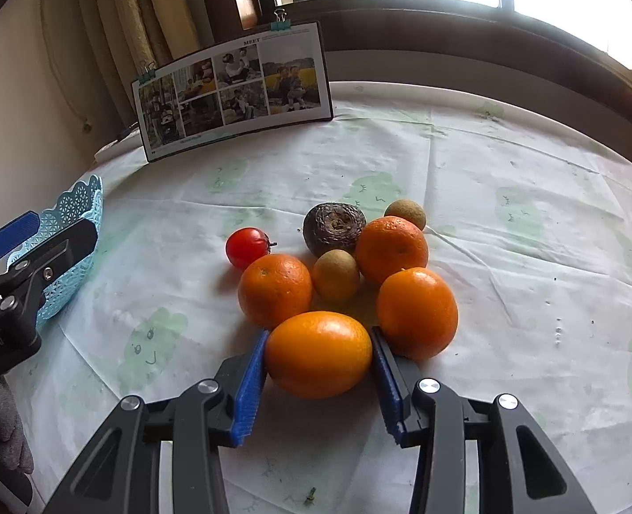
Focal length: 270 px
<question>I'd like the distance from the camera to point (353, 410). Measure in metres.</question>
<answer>0.109 metres</answer>
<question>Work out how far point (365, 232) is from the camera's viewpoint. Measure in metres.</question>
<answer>0.140 metres</answer>
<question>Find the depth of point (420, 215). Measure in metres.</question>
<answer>0.156 metres</answer>
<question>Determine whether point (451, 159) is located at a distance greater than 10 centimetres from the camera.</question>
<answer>Yes</answer>
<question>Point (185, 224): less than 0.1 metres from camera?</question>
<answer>No</answer>
